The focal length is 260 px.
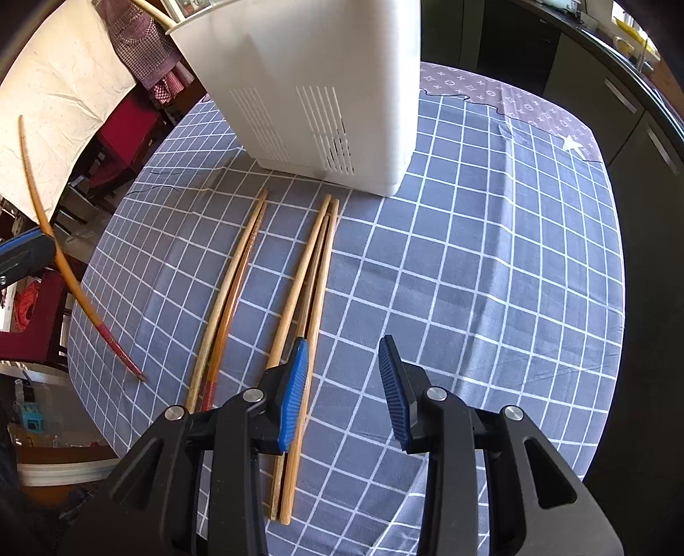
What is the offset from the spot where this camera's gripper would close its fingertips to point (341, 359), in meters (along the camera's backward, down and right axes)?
(-0.030, 0.011, 0.000)

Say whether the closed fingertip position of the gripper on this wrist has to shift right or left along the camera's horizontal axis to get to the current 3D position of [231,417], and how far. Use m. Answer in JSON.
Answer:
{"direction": "left", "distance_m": 0.033}

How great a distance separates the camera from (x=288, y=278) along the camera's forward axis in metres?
0.18

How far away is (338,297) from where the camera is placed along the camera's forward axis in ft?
0.56

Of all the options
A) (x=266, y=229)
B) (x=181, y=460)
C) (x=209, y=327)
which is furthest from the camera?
(x=266, y=229)

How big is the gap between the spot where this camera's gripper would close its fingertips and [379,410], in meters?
0.05

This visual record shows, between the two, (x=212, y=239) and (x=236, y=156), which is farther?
(x=236, y=156)

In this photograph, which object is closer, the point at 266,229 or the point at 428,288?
the point at 428,288

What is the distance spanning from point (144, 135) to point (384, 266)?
1.45m

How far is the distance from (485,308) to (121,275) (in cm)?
35.0

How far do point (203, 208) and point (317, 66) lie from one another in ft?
0.58

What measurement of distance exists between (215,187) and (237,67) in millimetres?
142

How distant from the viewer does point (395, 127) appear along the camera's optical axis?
0.12 m

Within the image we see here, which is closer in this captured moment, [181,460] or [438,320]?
[181,460]

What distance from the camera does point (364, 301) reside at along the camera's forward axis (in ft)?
0.55

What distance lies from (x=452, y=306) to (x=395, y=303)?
3.7cm

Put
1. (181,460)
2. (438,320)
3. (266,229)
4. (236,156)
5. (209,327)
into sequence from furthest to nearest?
1. (236,156)
2. (266,229)
3. (209,327)
4. (438,320)
5. (181,460)

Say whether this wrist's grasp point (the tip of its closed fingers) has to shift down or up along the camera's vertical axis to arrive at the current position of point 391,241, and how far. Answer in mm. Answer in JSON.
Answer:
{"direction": "up", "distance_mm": 64}

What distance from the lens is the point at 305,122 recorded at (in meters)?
0.14

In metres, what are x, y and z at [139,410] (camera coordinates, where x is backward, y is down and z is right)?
(-0.169, 0.119, -0.185)

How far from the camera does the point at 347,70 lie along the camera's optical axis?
0.09 m

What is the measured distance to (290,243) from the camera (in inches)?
7.48

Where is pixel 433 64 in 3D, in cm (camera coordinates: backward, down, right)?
(-24.5, -29.0, 12.5)

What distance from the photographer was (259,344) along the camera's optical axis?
0.561ft

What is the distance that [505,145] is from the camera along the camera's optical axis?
18.6 cm

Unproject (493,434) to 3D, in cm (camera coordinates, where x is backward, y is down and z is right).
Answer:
(-6.2, 4.8, 4.8)

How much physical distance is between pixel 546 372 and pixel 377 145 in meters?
0.18
